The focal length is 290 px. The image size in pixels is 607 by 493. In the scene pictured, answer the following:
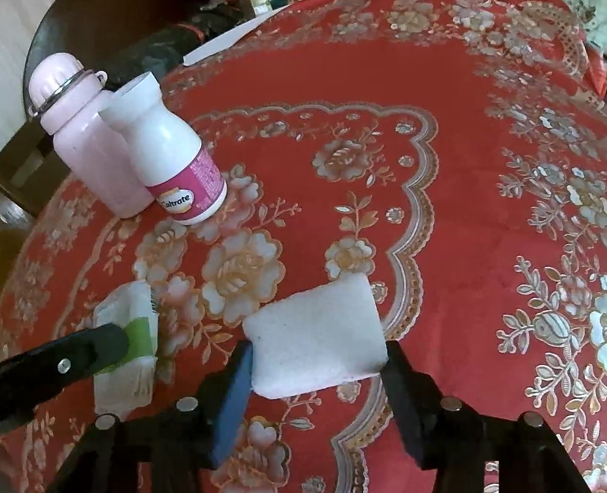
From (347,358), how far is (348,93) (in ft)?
0.835

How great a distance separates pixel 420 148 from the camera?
0.193m

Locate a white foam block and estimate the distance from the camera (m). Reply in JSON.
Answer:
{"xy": [318, 340], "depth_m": 0.105}

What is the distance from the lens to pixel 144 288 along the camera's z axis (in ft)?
0.523

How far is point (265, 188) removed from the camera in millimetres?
204

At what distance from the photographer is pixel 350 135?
21.8 centimetres

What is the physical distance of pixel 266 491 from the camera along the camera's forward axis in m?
0.097

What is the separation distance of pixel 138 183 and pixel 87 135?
6.5cm

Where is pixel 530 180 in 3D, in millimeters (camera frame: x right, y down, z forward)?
(159, -51, 157)

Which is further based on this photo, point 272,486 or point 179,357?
point 179,357

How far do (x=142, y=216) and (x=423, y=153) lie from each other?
0.234m

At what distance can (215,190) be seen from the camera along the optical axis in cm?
19.3

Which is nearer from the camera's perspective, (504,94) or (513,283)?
(513,283)

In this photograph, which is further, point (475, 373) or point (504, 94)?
point (504, 94)

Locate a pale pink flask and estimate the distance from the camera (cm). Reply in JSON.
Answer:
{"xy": [79, 137], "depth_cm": 15.8}

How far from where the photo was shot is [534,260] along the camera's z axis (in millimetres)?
127

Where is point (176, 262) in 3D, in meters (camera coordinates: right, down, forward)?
(-0.087, 0.009, 0.187)

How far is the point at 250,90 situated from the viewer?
319 mm

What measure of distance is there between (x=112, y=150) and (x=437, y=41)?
438 millimetres

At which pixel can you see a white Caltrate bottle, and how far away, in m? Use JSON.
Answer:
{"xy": [174, 152], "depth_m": 0.157}
